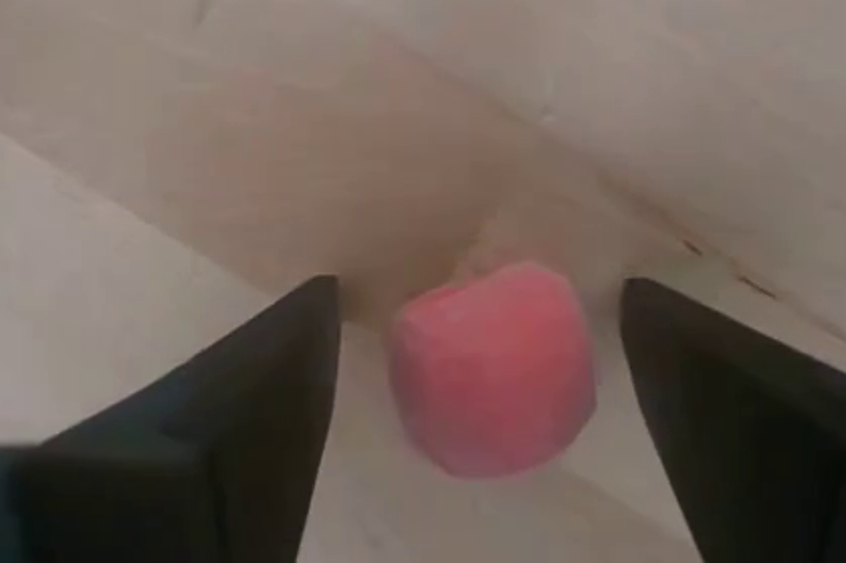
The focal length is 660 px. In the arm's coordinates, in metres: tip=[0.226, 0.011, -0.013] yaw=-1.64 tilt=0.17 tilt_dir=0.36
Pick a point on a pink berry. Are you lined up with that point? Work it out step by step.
Pink berry: pixel (493, 366)
Spot straight below the gripper: (497, 306)
Gap right in the image ~ 0.000 m
Gap up in the image ~ -0.012 m
Image right, in the arm's axes = (cos(yaw), sin(yaw)) = (cos(-1.64), sin(-1.64)) = (-0.069, -0.998)
Image up, in the arm's axes = (-sin(yaw), cos(yaw)) = (0.998, -0.069)
Move = gap right * image right + gap up * image up = 0.000 * (-0.069, -0.998) + (-0.012) * (0.998, -0.069) = (-0.012, 0.001) m
Target = tip + move = (0.226, 0.011) + (-0.012, 0.001) = (0.214, 0.012) m
Distance to move = sqrt((-0.012)**2 + 0.001**2) = 0.012 m
Lined up (within 0.02 m)? 0.012 < 0.02, so yes
